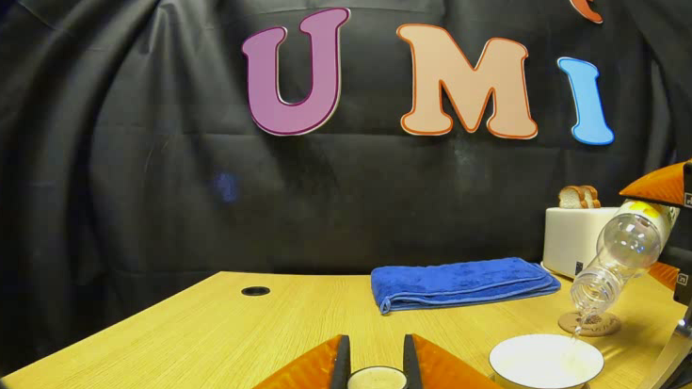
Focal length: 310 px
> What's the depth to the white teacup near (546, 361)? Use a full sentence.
Seen from the camera, the white teacup near (546, 361) lies at a depth of 13.5 cm.
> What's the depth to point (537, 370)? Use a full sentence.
Seen from the camera, point (537, 370) lies at a depth of 12.9 cm.
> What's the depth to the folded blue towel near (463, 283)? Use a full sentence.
Seen from the camera, the folded blue towel near (463, 283) lies at a depth of 47.5 cm.
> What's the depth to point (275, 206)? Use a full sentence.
Seen from the camera, point (275, 206) lies at a depth of 64.3 cm.
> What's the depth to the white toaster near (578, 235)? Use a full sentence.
Seen from the camera, the white toaster near (578, 235) lies at a depth of 43.7 cm.
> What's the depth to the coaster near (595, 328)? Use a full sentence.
Seen from the camera, the coaster near (595, 328) lies at a depth of 23.3 cm.
